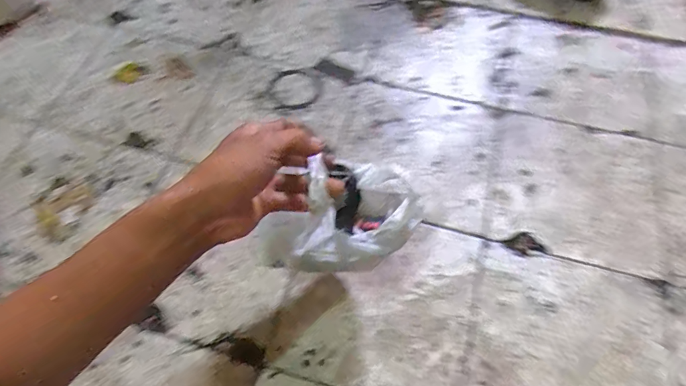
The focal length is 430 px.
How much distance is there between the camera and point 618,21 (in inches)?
40.00

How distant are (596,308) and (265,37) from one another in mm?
847

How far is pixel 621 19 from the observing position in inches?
40.04

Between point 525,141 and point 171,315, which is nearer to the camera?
point 171,315

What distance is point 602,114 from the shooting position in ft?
2.902

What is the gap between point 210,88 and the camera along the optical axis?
91.3 centimetres

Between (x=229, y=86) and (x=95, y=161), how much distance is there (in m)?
0.302

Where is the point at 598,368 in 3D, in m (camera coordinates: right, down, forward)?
(0.385, 0.265, 0.641)

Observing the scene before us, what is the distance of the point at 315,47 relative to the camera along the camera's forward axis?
956 millimetres

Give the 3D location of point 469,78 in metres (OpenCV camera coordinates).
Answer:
(0.277, -0.250, 0.930)

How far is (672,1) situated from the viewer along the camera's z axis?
1026mm

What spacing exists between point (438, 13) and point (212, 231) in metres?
0.885

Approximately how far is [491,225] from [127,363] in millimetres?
639

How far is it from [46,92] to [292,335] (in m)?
0.791

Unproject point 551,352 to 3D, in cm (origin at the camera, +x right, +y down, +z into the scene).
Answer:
(32.0, 24.4, 65.3)

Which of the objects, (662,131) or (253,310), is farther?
(662,131)

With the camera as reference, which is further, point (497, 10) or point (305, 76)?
point (497, 10)

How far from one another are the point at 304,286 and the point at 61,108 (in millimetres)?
647

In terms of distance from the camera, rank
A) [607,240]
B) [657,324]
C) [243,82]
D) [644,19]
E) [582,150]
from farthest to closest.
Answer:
[644,19], [243,82], [582,150], [607,240], [657,324]

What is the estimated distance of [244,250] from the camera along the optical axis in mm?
729

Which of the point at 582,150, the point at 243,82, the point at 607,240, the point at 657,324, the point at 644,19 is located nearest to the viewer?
the point at 657,324

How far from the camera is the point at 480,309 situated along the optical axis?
0.685m

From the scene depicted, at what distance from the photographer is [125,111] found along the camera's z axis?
3.005 ft
